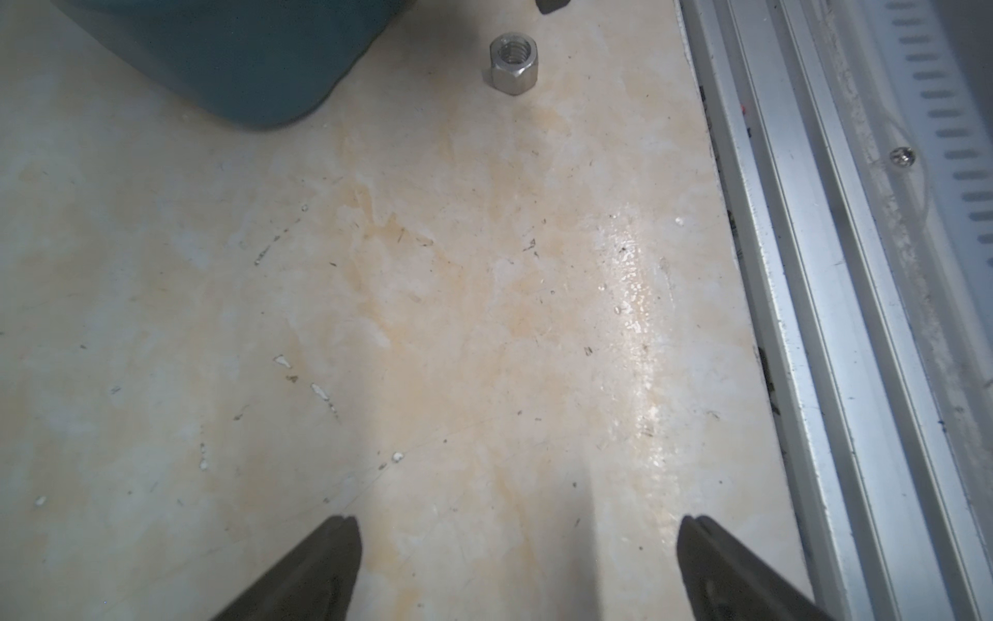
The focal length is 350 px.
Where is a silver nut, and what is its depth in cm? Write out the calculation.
Position in the image: (512, 48)
Opposite edges: (491, 63), (538, 63)
Size in the image = 538 - 491 = 47 px
Actual size: about 2.3 cm
Depth = focal length * actual size / size in the image = 350 * 2.3 / 47 = 17.1 cm
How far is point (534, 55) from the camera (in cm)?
17.2
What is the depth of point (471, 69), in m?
0.183
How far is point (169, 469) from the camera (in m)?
0.138
